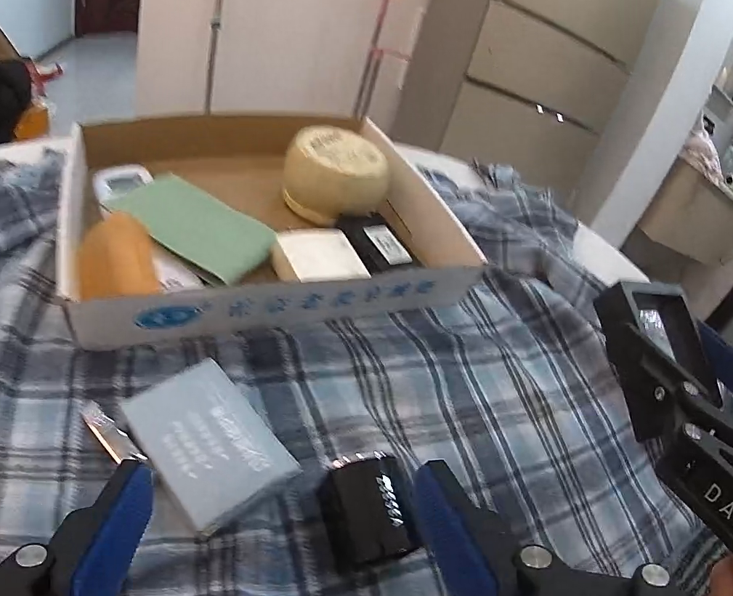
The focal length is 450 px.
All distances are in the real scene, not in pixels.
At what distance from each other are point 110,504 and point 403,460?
14.4 centimetres

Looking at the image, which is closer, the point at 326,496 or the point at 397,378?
the point at 326,496

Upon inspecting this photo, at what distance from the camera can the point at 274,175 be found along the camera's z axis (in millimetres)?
338

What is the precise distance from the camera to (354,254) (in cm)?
26.8

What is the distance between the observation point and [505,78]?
108.3 cm

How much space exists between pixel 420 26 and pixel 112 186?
147.4 centimetres

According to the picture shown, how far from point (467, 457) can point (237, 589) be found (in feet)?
0.429

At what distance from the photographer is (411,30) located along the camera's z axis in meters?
1.381

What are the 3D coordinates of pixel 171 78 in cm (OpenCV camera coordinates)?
(-63.4, -78.9, 131.5)

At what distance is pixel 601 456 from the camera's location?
247 millimetres

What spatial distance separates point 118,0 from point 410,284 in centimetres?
423.3

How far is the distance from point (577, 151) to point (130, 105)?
2.180 metres

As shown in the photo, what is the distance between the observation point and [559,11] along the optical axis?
941mm

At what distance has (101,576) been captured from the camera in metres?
0.061

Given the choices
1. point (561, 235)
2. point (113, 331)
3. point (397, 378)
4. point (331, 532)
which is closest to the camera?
point (331, 532)

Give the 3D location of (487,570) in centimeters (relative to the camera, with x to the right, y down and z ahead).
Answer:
(2.5, 4.9, 7.0)

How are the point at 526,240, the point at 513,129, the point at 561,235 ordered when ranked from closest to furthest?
the point at 526,240 → the point at 561,235 → the point at 513,129

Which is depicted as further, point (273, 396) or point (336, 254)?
point (336, 254)

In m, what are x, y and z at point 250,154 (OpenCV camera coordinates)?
(-0.090, -0.120, 0.346)

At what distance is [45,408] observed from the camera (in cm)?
15.9

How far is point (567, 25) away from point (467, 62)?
32.3cm

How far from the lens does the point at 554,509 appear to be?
0.682 ft

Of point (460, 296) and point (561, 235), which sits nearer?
point (460, 296)
